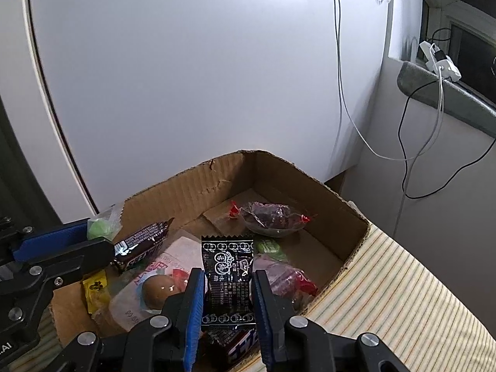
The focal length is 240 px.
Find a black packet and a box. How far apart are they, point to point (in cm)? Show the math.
Black packet: at (227, 257), depth: about 12.6 cm
Box: at (196, 197), depth: about 26.4 cm
Gap across the image: about 5.4 cm
Depth gap = 26.4 - 12.6 = 13.8 cm
Distance = sqrt(gap across the image^2 + depth gap^2) = sqrt(5.4^2 + 13.8^2) = 14.8 cm
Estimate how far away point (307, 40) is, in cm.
25.6
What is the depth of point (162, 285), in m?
0.15
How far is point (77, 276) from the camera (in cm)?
9.9
